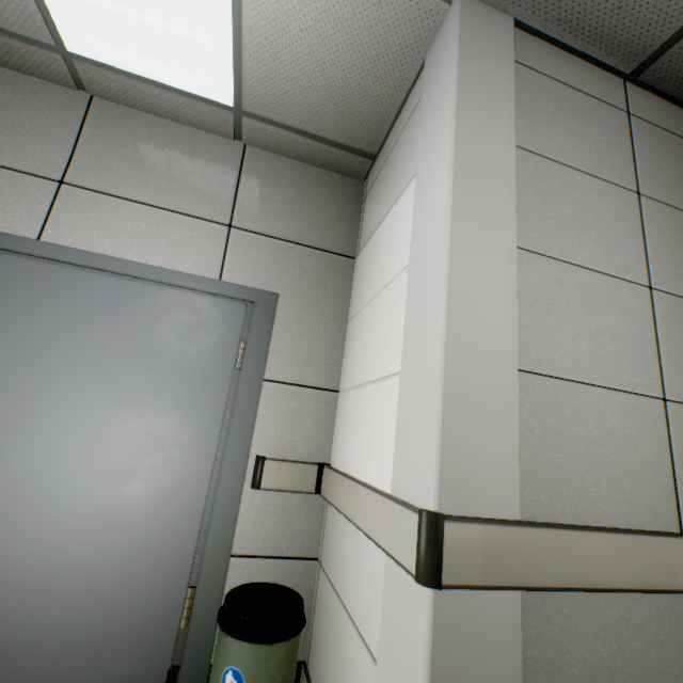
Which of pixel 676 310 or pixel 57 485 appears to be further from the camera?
pixel 57 485

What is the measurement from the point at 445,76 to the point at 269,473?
2179 millimetres

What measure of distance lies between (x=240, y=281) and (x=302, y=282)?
1.37ft

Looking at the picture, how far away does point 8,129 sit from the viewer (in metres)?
2.09

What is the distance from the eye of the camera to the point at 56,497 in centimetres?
174

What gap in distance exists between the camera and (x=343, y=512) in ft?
5.26

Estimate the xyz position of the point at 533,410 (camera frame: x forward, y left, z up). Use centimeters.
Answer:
(118, -66, -24)

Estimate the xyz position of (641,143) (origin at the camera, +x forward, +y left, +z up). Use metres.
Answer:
(1.72, -1.51, 1.00)

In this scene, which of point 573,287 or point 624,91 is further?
point 624,91

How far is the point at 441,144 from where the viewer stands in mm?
1392

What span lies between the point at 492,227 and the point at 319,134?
5.39 feet

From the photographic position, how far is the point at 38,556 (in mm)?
1676

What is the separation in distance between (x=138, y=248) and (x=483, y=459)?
2.25 metres

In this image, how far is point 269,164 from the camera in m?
2.54

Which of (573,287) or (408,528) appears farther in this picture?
(573,287)

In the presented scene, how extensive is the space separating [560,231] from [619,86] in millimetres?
1085

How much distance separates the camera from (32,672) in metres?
1.58

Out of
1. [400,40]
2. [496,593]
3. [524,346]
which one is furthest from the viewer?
[400,40]

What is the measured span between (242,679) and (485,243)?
191 cm

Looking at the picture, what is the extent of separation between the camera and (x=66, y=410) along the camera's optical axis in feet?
6.04

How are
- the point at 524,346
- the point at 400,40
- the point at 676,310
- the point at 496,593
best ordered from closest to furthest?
the point at 496,593 → the point at 524,346 → the point at 676,310 → the point at 400,40

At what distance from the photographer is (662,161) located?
1734 millimetres

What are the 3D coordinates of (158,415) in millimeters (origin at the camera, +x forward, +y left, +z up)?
(1954, 1047, -424)
